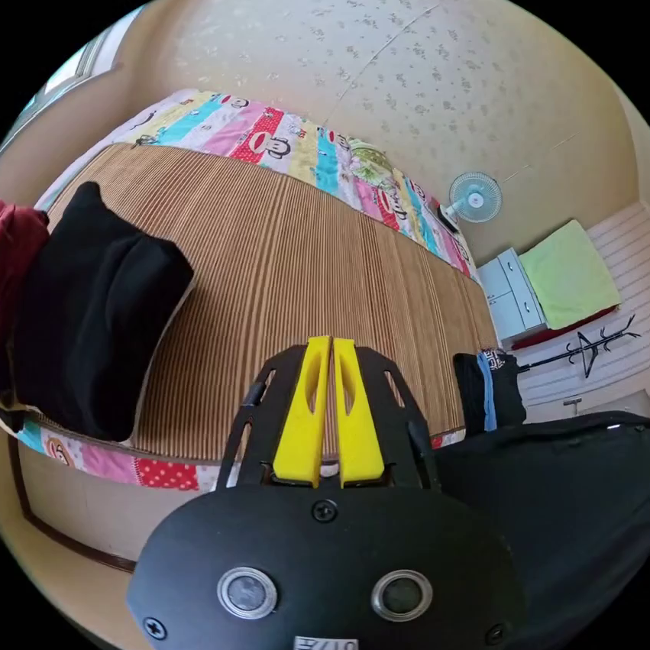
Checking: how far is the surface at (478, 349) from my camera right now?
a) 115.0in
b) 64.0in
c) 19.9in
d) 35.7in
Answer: d
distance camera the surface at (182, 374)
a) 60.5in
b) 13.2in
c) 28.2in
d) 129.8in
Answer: b
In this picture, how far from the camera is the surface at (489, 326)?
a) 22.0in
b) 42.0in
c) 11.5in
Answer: b
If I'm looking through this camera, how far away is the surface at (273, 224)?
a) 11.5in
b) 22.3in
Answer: b
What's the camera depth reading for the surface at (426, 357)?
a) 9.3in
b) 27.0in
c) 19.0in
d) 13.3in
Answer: b
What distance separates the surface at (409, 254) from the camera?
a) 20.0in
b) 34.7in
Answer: b
